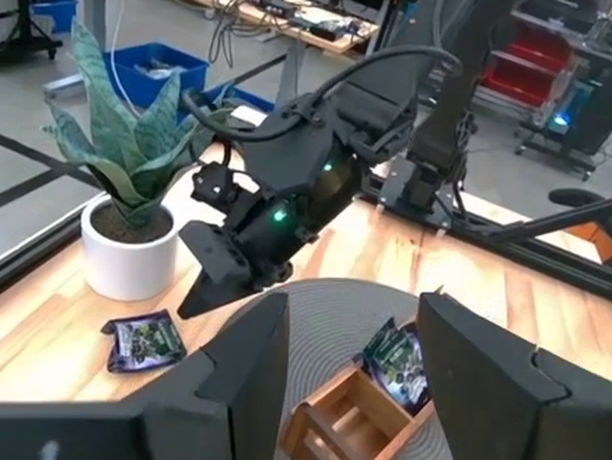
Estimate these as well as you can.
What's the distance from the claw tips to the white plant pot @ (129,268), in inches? 15.0
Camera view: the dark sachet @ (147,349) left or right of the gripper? left
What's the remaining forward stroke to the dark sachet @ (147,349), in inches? 10.6
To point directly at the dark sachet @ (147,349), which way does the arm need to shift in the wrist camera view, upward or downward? down
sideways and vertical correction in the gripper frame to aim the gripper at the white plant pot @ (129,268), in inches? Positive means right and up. -7.5, -4.8
